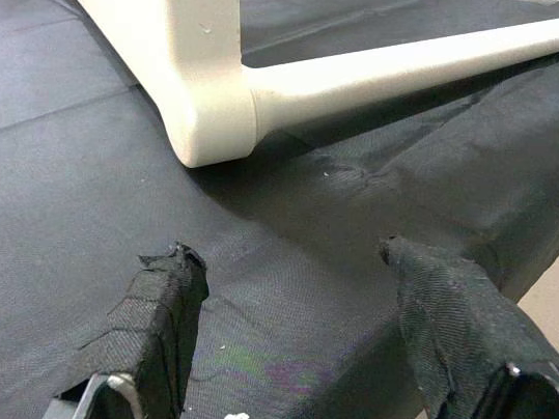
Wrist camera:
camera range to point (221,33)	8 inches
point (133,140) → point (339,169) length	5 inches
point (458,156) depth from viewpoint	10 inches
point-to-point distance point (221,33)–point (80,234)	5 inches
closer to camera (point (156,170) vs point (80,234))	point (80,234)
